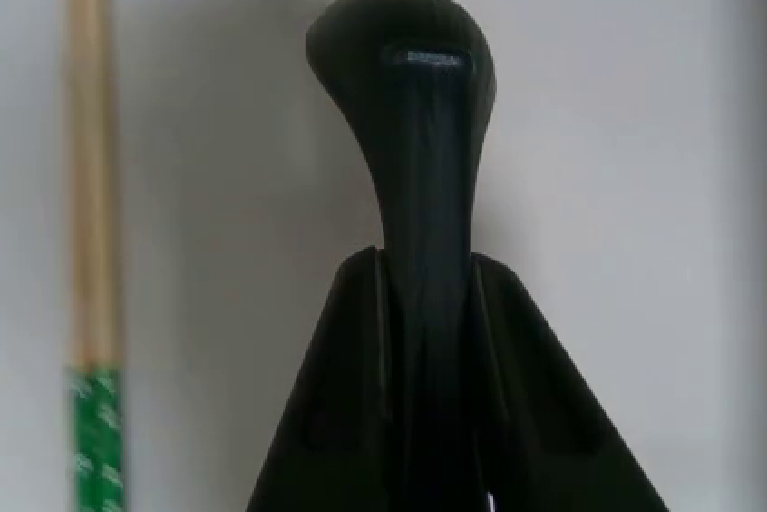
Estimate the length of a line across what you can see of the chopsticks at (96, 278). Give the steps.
Actual size ~ 1.5 cm
Edge pixels: (71, 279), (119, 278)
Size in the image = sqrt((119 - 71)**2 + (279 - 278)**2) = 48 px
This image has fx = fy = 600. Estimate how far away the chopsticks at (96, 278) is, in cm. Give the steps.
Depth = focal length * actual size / size in the image = 600 * 1.5 / 48 = 18.8 cm
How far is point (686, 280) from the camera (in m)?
0.21
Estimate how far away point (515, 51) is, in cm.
20.3
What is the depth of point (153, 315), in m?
0.20
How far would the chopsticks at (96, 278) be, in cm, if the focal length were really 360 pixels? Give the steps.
Depth = focal length * actual size / size in the image = 360 * 1.5 / 48 = 11.2 cm
